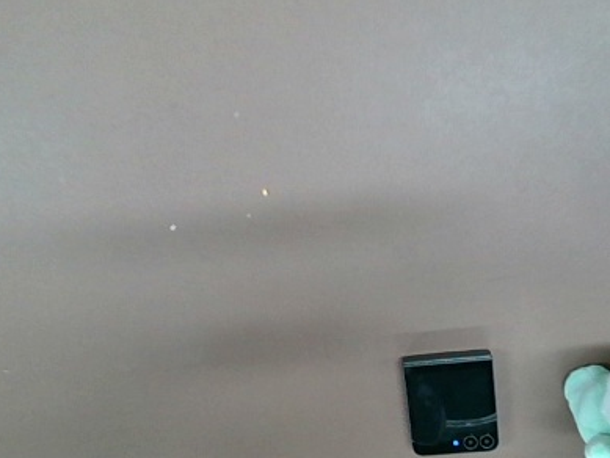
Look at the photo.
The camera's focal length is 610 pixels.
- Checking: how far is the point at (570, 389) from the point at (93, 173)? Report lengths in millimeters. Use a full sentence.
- The distance of the point at (570, 389) from the point at (93, 173) is about 417 mm.
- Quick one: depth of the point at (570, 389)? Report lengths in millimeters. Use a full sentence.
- The distance from the camera to the point at (570, 389) comes out to 450 mm.
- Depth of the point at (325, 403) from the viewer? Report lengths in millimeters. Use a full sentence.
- The camera sees the point at (325, 403) at a depth of 503 mm.
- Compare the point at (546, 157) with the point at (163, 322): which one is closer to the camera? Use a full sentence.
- Between the point at (546, 157) and the point at (163, 322), the one more in the foreground is the point at (546, 157).
